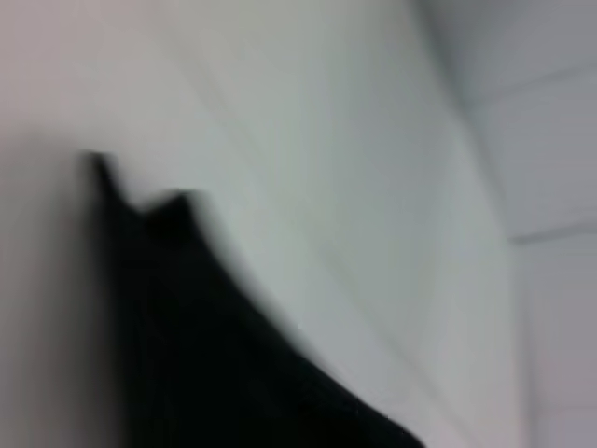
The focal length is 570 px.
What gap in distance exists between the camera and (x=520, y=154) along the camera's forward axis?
99.2 cm

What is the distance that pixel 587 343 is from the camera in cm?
97.9

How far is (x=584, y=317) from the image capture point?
1002 millimetres

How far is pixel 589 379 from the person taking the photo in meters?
0.949

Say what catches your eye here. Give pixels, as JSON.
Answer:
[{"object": "black shirt", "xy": [186, 354]}]

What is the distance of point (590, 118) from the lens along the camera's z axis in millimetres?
924
